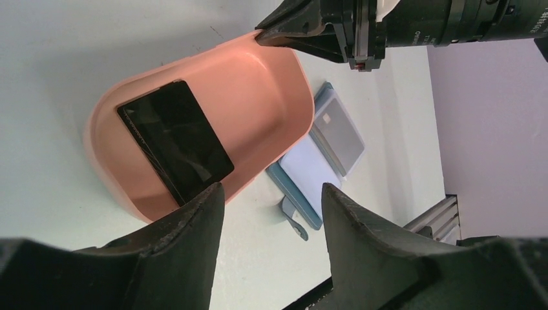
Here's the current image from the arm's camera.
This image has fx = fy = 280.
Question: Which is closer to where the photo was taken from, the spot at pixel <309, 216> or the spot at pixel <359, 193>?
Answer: Of the spot at pixel <309, 216> and the spot at pixel <359, 193>, the camera is closer to the spot at pixel <309, 216>.

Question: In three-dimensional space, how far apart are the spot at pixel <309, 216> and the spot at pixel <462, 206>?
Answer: Measured in 3D, the distance from the spot at pixel <309, 216> to the spot at pixel <462, 206> is 58.3 cm.

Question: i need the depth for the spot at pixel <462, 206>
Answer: From where the picture was taken, the spot at pixel <462, 206> is about 69.4 cm away.

